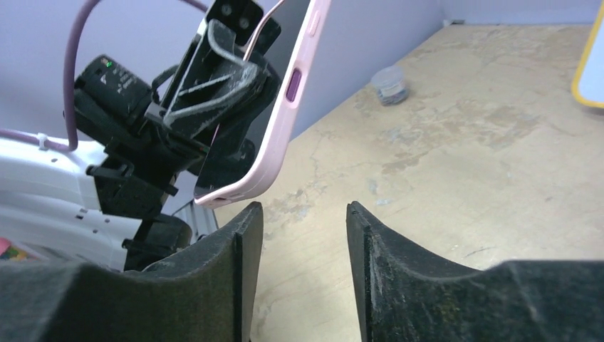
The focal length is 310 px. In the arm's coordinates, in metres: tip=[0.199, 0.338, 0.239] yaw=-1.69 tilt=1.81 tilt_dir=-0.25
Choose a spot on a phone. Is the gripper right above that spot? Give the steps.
Phone: pixel (252, 160)
Going straight down, the gripper lands at: (304, 207)
Offset right in the picture ≈ -0.006 m
Offset up in the picture ≈ 0.000 m
Picture right, in the arm's axes = (cos(yaw), sin(yaw)) = (cos(-1.69), sin(-1.69)) = (-0.119, -0.993)
Picture up, in the arm's axes = (-sin(yaw), cos(yaw)) = (0.993, -0.119)
Move = offset right × picture right + offset up × picture up = -0.006 × (-0.119, -0.993) + 0.000 × (0.993, -0.119) = (0.001, 0.006) m
Goal = tip + move = (0.199, 0.338) + (0.001, 0.006) = (0.200, 0.344) m
Distance to move = √(0.001² + 0.006²) = 0.006 m
Lined up (within 0.02 m)? 0.006 < 0.02, so yes
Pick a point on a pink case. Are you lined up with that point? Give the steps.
Pink case: pixel (256, 181)
Going straight down, the gripper lands at: (304, 207)
Offset right in the picture ≈ -0.005 m
Offset up in the picture ≈ -0.013 m (as if seen from straight overhead; perspective puts the point's pixel above the landing spot)
Picture right, in the arm's axes = (cos(yaw), sin(yaw)) = (cos(-1.69), sin(-1.69)) = (-0.119, -0.993)
Picture up, in the arm's axes = (-sin(yaw), cos(yaw)) = (0.993, -0.119)
Move = offset right × picture right + offset up × picture up = -0.005 × (-0.119, -0.993) + (-0.013) × (0.993, -0.119) = (-0.012, 0.007) m
Goal = tip + move = (0.199, 0.338) + (-0.012, 0.007) = (0.187, 0.345) m
Distance to move = √((-0.012)² + 0.007²) = 0.014 m
Lined up (within 0.02 m)? 0.014 < 0.02, so yes
